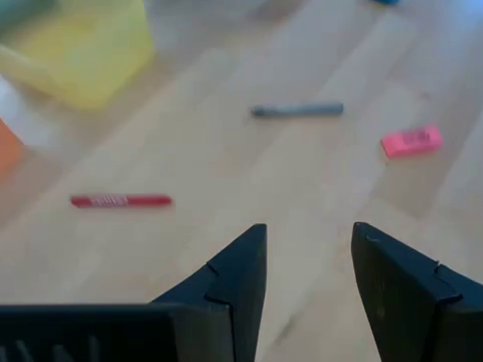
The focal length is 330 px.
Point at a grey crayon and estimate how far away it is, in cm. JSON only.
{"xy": [331, 109], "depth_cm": 31.5}
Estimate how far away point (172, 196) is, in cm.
28.0
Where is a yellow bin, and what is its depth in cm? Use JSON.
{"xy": [36, 46], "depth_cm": 38.3}
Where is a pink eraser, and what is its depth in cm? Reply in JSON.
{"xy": [415, 141], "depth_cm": 28.9}
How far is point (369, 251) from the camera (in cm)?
8.2
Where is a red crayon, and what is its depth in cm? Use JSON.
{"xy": [106, 200], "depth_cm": 28.1}
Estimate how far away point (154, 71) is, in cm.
35.7
